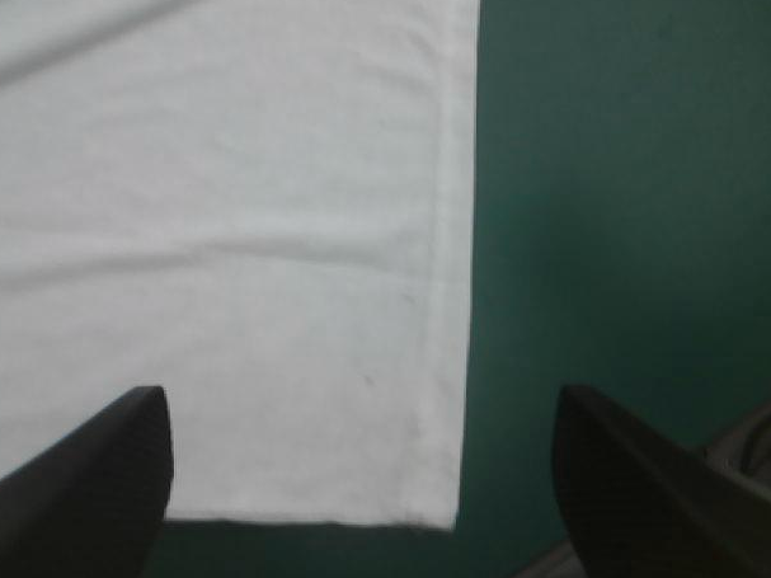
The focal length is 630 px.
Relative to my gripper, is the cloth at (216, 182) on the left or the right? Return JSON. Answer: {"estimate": "left"}
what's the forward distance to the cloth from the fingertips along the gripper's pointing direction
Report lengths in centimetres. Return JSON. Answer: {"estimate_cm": 20.3}
